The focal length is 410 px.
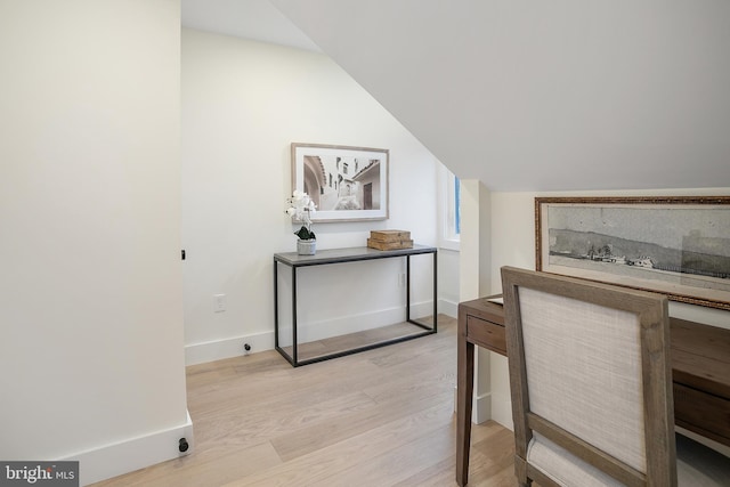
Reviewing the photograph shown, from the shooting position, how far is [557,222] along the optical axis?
1.81 m

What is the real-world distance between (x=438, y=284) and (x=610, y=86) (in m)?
3.01

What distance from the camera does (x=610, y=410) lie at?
95 cm

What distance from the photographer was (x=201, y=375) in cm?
272

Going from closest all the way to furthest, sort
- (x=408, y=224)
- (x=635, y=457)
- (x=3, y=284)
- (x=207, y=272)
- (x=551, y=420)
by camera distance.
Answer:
(x=635, y=457), (x=551, y=420), (x=3, y=284), (x=207, y=272), (x=408, y=224)

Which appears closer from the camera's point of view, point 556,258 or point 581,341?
point 581,341

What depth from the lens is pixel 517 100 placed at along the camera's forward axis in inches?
57.3

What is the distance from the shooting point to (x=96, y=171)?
166 centimetres

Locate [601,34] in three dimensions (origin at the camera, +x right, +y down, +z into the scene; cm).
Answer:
(63, -56, 110)

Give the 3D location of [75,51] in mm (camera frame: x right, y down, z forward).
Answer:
(-1127, -747, 1596)

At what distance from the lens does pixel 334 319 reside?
11.3 ft

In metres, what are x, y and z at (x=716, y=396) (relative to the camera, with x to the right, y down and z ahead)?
(0.84, 0.37, 0.98)

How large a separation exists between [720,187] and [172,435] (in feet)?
7.71

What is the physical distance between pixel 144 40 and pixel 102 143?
467 millimetres

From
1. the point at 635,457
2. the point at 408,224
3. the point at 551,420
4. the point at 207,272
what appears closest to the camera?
the point at 635,457

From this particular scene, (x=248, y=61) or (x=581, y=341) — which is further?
(x=248, y=61)

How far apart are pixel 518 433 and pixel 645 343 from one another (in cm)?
51

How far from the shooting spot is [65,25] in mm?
1572

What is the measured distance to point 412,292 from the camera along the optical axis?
3875mm

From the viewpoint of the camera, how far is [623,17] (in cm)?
104

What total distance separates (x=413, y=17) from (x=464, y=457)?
1662mm

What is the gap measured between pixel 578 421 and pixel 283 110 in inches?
109

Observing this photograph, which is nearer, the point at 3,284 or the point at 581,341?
the point at 581,341
